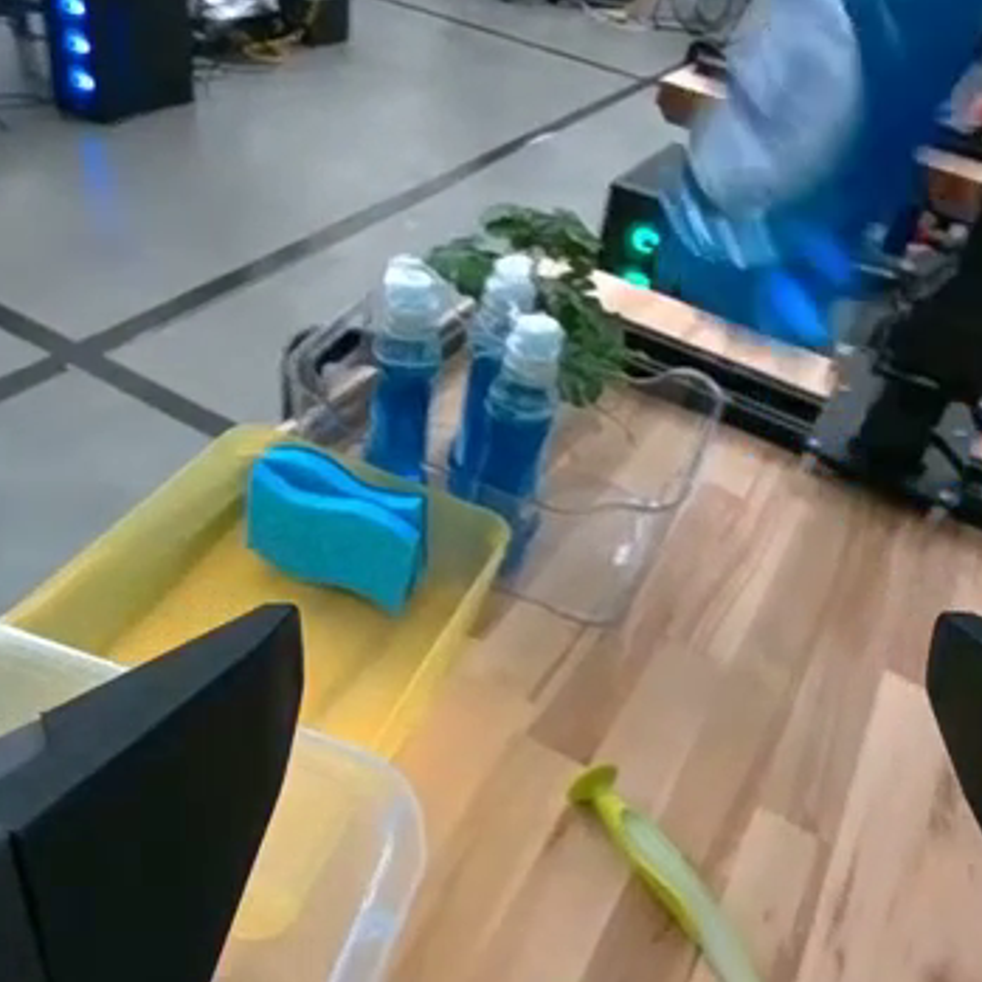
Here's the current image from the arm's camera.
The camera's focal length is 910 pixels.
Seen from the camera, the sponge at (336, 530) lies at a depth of 0.526m.
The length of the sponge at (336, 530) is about 0.110m.
